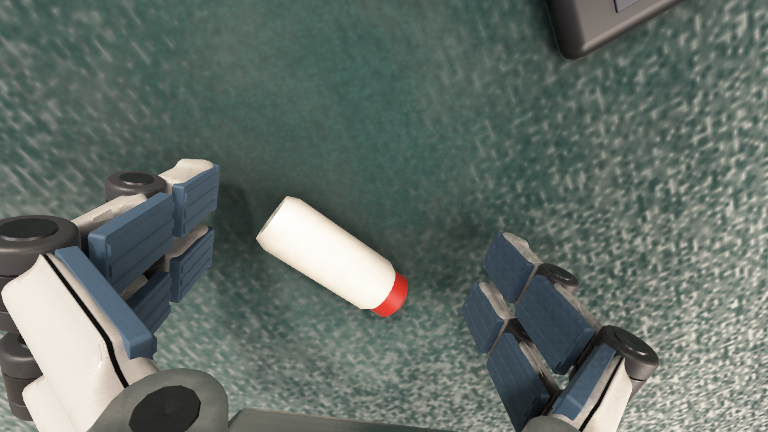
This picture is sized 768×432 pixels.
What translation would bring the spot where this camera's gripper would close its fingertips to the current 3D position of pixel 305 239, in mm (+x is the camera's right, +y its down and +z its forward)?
(-19, -5, -17)

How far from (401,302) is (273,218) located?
0.222 ft

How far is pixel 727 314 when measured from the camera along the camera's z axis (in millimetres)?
198

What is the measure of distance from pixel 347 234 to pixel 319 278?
2.2 centimetres

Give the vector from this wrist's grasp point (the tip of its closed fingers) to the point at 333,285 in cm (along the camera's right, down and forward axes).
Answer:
(-0.9, 1.6, -0.8)

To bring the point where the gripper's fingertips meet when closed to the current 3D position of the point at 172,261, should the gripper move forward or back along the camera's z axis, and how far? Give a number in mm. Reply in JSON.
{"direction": "back", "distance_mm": 34}

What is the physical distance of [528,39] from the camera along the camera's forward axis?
12.8 centimetres

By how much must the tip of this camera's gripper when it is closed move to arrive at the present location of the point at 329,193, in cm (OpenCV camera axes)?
(-1.2, -2.4, 0.0)

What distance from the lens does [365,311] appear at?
0.581 feet

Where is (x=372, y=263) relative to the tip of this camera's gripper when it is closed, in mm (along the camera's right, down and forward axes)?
(8, 7, -4)

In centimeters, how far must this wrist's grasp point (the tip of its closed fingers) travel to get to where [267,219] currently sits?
4.3

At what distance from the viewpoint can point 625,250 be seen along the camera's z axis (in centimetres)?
17.3

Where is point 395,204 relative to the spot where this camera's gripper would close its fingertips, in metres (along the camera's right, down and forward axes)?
(0.018, -0.019, 0.005)

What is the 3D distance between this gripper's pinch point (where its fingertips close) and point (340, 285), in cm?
1.9

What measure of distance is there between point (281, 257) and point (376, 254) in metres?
0.04

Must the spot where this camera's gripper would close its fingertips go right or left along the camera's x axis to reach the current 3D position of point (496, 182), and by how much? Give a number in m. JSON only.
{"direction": "right", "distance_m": 0.065}

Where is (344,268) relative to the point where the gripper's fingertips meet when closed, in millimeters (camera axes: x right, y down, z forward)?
(-4, 8, -11)

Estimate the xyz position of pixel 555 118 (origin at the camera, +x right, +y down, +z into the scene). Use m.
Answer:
(0.074, -0.042, 0.142)

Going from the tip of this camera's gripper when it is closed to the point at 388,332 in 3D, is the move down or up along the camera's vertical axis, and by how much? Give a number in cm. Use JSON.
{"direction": "down", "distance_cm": 5.2}

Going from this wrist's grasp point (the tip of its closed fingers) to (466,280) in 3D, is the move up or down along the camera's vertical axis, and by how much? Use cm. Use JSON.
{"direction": "down", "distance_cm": 2.0}
